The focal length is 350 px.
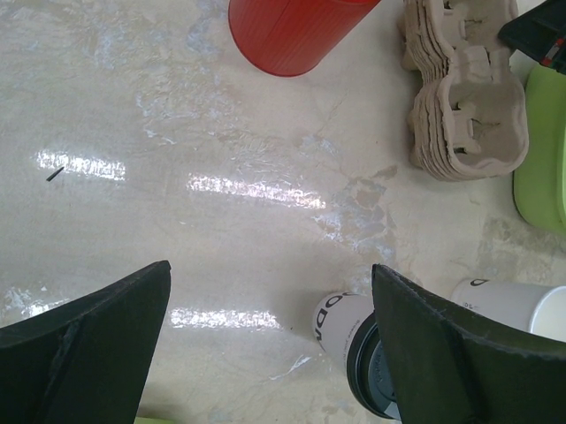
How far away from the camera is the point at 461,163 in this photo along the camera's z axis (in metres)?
0.318

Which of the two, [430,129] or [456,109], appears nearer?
[430,129]

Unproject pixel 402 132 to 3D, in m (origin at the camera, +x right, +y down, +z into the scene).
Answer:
(0.130, -0.093, 0.392)

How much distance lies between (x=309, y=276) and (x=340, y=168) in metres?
0.119

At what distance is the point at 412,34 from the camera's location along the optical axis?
339 mm

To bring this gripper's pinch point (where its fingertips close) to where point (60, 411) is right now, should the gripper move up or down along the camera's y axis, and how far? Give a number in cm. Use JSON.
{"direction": "down", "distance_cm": 2.0}

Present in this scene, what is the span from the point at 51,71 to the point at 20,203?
111 mm

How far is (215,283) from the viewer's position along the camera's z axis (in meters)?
0.325

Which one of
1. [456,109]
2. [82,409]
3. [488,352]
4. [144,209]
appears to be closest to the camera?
[488,352]

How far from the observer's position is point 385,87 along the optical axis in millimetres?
384

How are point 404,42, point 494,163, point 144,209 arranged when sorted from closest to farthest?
point 144,209, point 494,163, point 404,42

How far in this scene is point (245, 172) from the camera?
0.333m

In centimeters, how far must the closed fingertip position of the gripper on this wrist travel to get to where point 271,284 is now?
20.0

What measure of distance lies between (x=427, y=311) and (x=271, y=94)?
11.56 inches

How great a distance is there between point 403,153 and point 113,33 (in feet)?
1.022

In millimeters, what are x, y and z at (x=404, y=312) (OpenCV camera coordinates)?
(36, 31, 108)

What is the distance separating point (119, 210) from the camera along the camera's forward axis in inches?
11.71

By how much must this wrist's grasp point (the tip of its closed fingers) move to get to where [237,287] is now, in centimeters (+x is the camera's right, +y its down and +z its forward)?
(-4.1, 4.6, 18.4)

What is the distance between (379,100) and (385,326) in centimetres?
31.2

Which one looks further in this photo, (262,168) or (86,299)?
(262,168)

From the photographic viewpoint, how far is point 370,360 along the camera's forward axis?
24.5 centimetres

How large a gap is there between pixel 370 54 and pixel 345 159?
12.2 centimetres

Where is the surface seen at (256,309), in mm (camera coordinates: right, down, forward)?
(-31, 93, 338)

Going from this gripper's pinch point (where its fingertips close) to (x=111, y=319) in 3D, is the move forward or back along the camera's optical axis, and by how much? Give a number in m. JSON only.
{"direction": "back", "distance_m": 0.050}

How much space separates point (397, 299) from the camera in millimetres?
115

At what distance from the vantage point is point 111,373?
0.099m

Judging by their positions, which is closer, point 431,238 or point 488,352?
point 488,352
